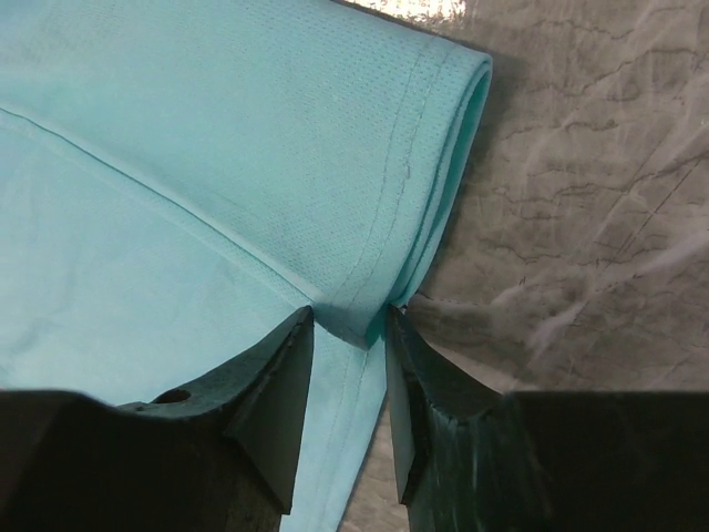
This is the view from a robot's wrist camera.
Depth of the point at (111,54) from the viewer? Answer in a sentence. Along the camera's viewing axis, the point at (111,54) is 164 mm out.
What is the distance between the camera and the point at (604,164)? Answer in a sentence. Judging by eye, the point at (604,164) is 105 mm from the camera.
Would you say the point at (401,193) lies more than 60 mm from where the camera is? Yep.
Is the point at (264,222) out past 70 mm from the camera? Yep.
